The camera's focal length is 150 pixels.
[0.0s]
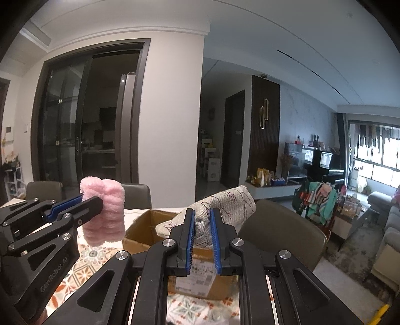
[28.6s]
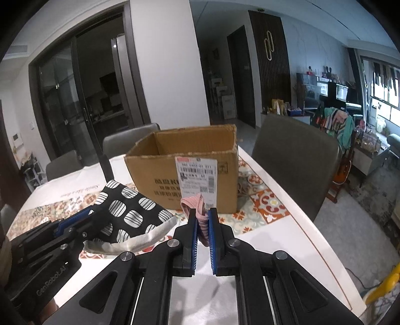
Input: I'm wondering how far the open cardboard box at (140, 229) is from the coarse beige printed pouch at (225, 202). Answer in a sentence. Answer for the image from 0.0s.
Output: The vector from the coarse beige printed pouch at (225, 202) to the open cardboard box at (140, 229) has a length of 29.1 centimeters.
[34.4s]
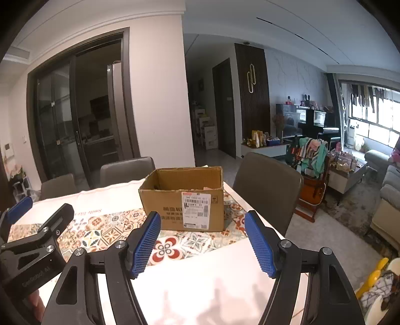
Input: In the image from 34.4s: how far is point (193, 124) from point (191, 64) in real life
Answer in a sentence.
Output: From point (191, 64) to point (193, 124) it is 168.7 centimeters.
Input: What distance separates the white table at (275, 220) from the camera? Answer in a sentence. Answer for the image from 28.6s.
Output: Seen from the camera, the white table at (275, 220) lies at a depth of 28.8 centimeters.
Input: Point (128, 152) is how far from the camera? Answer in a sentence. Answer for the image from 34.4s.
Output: The estimated depth of point (128, 152) from the camera is 162.8 centimeters.
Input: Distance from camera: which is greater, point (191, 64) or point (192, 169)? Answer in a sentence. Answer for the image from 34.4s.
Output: Between point (191, 64) and point (192, 169), the greater distance from the camera belongs to point (191, 64).
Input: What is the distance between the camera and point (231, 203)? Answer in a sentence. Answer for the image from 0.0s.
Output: Relative to the camera, point (231, 203) sits at a depth of 14.3 centimeters.
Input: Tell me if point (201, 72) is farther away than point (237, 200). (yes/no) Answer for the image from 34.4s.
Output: Yes.
